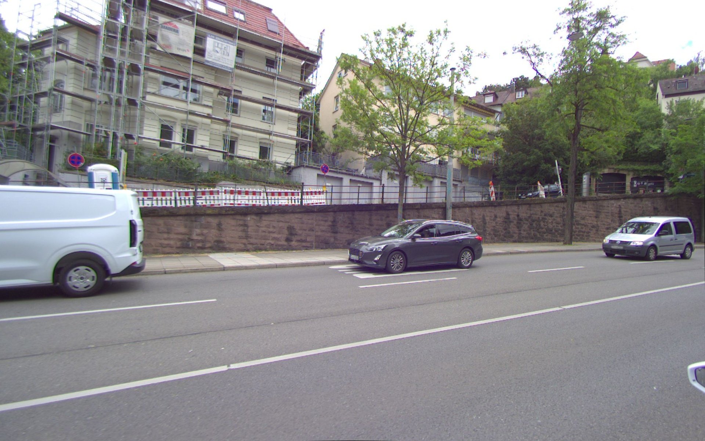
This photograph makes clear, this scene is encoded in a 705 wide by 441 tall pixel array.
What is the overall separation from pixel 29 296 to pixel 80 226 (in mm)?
1415

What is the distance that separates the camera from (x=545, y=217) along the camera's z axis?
79.4 ft

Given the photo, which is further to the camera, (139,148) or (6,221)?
(139,148)

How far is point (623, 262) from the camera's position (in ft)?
43.1

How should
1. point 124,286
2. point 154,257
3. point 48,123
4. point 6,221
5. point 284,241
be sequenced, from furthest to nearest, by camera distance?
1. point 48,123
2. point 284,241
3. point 154,257
4. point 124,286
5. point 6,221

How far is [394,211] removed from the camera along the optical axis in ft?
61.0

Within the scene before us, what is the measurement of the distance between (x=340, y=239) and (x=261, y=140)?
44.6ft

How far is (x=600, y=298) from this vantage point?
23.7ft

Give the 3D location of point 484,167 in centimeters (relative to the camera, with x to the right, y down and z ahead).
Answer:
(1419, -591, 3954)

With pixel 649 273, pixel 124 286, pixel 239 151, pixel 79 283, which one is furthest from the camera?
pixel 239 151

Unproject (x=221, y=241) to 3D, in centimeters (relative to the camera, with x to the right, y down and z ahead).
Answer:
(-523, 68, 1419)

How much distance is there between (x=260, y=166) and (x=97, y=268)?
815 inches

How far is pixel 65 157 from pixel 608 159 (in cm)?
4146

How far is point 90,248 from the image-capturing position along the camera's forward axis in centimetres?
667

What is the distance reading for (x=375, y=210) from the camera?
59.0 ft

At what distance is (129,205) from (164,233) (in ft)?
21.7

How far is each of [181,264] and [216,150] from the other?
1720 centimetres

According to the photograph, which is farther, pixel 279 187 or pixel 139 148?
pixel 279 187

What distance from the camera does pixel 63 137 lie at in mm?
21620

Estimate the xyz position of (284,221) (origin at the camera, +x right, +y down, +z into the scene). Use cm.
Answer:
(-304, -8, 1555)

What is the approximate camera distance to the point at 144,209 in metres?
7.17

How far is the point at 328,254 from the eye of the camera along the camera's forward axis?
12717 mm

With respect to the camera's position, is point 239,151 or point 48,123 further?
point 239,151
